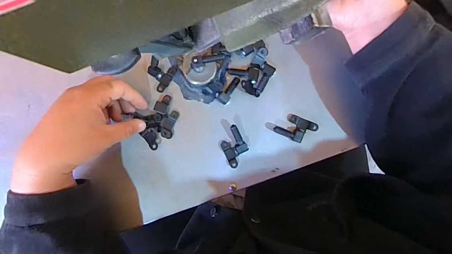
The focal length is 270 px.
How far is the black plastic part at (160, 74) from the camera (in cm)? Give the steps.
Opposite edges: (172, 65), (162, 92)
Physical size ~ 3.4 cm
Size in pixels = sqrt((172 - 162)**2 + (92 - 65)**2) = 29 px
Distance from the camera = focal length * physical size / size in pixels = 270 * 3.4 / 29 = 31.7 cm
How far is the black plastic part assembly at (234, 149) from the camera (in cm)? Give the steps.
Opposite edges: (232, 124), (234, 168)
Physical size ~ 5.3 cm
Size in pixels = sqrt((234 - 232)**2 + (168 - 124)**2) = 44 px
Distance from the camera = focal length * physical size / size in pixels = 270 * 5.3 / 44 = 32.5 cm
